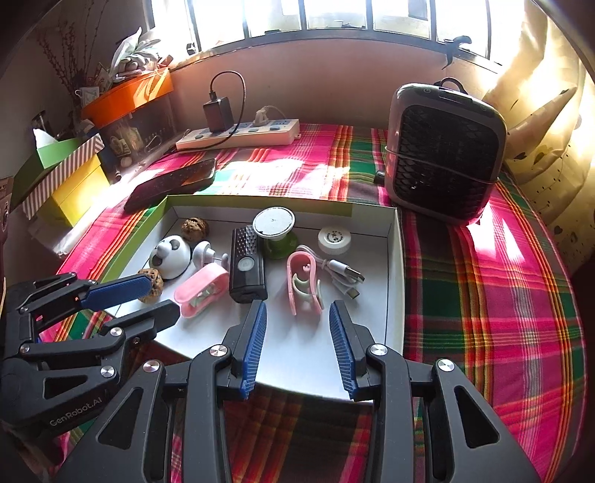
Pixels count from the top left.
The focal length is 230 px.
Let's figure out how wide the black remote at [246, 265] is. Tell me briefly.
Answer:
1 inch
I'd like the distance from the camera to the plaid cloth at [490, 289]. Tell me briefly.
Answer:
About 6 inches.
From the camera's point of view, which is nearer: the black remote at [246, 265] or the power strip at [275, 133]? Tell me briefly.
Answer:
Going with the black remote.
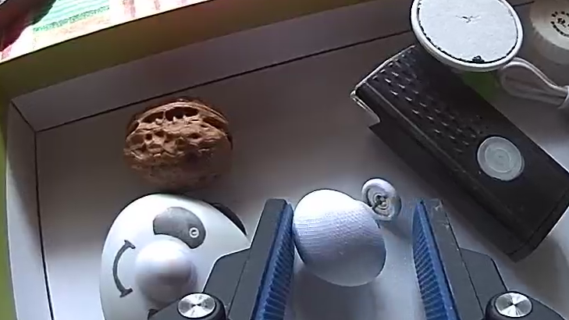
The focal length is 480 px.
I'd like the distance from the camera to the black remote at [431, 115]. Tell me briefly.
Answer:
About 5 inches.
